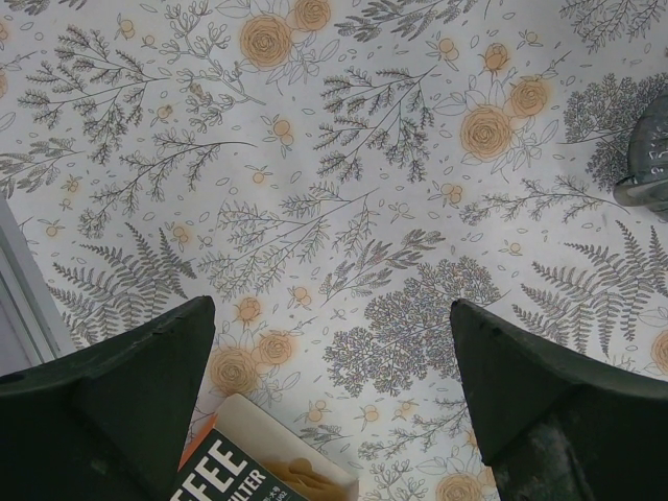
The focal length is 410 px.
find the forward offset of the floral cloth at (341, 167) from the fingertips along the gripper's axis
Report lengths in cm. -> 17.6 centimeters
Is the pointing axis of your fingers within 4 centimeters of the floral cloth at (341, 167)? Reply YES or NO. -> NO
